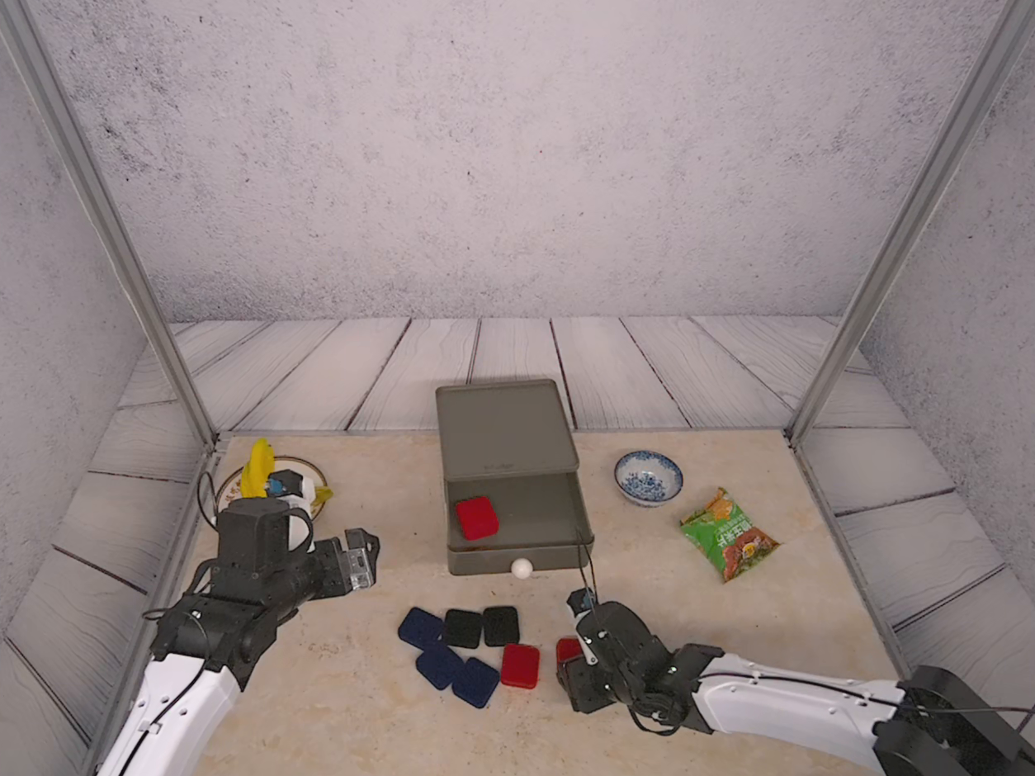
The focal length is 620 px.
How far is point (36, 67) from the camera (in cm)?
76.9
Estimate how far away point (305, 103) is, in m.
0.828
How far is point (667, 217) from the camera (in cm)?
95.0
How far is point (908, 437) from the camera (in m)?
0.961
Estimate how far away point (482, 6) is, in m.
0.750
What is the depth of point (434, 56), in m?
0.792
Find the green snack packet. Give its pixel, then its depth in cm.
(722, 530), 101.2 cm
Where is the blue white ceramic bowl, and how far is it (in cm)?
(649, 480), 113.8 cm
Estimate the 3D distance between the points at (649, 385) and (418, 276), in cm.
48.4
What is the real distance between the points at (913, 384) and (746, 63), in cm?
53.1
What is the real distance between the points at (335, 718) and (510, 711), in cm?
24.7
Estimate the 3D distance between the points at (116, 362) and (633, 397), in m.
0.902
